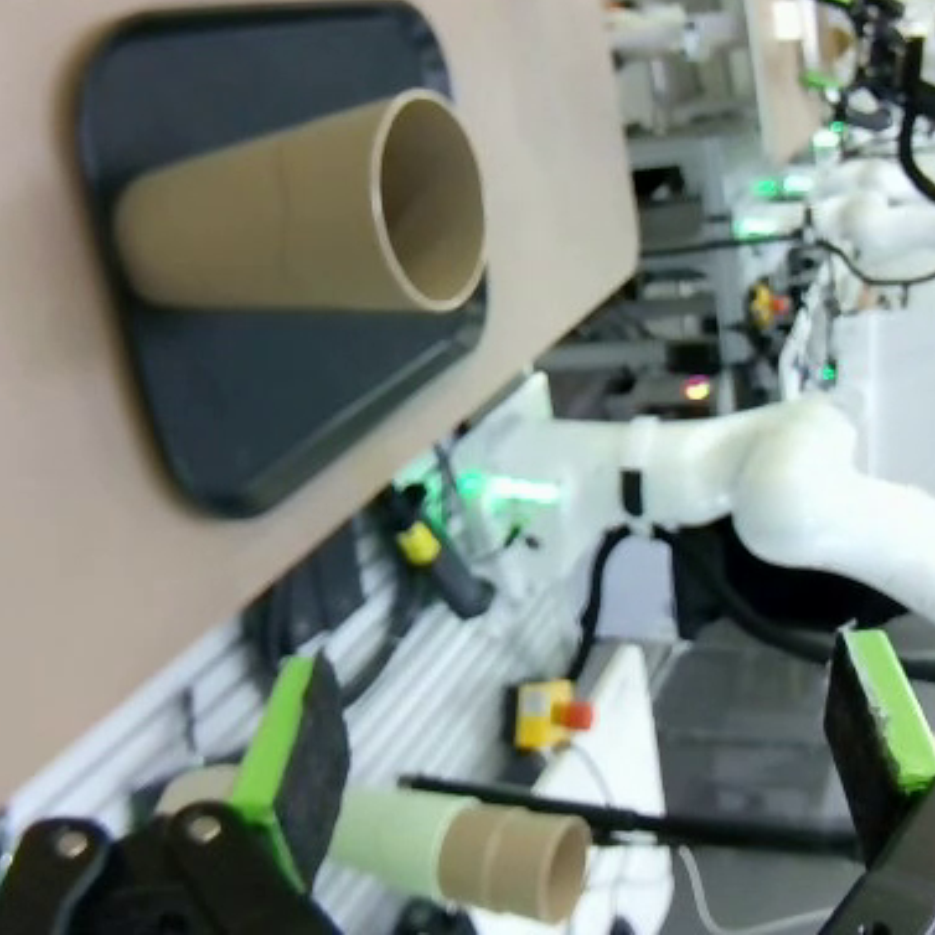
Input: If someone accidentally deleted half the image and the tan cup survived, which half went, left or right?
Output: Right
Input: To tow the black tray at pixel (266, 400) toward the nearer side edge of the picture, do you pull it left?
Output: Yes
